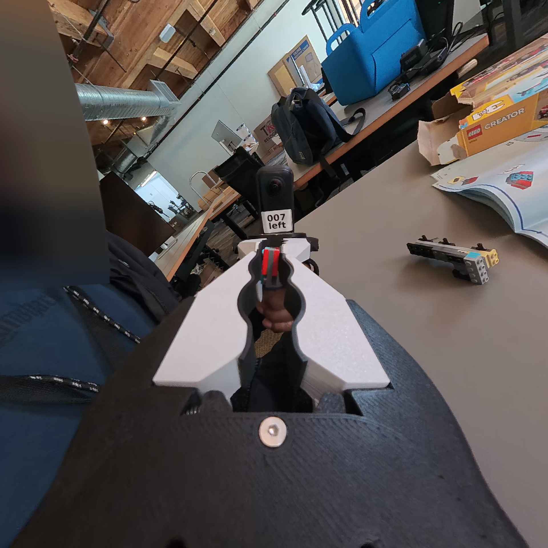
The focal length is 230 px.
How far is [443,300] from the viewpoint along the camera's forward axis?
229mm

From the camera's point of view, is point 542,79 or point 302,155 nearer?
point 542,79

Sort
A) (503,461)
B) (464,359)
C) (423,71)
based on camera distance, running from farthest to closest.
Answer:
(423,71) > (464,359) > (503,461)

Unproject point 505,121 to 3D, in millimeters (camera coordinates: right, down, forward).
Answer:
(307, -202, 305)

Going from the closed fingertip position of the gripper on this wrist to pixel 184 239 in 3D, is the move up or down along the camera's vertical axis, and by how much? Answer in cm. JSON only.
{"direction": "up", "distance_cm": 27.2}

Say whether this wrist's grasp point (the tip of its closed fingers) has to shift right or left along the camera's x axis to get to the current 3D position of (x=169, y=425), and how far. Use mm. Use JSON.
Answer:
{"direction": "left", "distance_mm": 22}

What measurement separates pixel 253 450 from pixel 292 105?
0.991 meters

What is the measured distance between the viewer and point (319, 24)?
4.731 m

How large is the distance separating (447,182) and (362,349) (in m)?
0.381

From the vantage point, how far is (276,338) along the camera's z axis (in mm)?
633

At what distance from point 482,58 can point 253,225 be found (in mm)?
3102

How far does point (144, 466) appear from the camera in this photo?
45 mm

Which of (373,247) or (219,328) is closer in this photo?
(219,328)

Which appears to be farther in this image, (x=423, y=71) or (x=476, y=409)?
(x=423, y=71)

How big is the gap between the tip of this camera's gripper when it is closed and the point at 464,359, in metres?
0.181

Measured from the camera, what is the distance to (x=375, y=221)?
387mm

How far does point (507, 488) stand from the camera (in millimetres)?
134

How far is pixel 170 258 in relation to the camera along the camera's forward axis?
1.752 metres

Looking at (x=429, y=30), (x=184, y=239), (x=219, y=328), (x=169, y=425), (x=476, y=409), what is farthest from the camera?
(x=184, y=239)

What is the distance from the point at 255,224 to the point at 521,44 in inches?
120.14

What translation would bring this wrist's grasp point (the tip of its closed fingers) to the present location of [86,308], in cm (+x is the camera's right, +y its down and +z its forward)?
(-19.5, 5.0, 8.8)

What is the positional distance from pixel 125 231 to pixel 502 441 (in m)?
2.443

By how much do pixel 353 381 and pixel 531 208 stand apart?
280 millimetres

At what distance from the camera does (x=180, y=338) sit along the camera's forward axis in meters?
0.076

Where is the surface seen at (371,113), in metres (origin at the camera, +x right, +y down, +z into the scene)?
(0.405, -0.669, 0.956)

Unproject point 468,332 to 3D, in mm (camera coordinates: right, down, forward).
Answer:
(168, 51, 199)

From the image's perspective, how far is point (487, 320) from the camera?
19.5 centimetres
